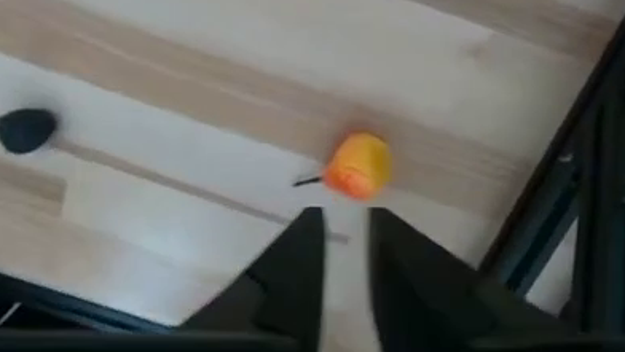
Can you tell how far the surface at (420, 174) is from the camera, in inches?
10.7 inches from the camera.

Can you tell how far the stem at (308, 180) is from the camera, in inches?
10.9 inches from the camera.

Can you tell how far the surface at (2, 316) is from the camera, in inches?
12.9 inches from the camera.

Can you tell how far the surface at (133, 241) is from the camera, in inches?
11.8 inches from the camera.

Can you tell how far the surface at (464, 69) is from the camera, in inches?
9.6 inches from the camera.

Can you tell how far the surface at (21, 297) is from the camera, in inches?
12.7 inches from the camera.

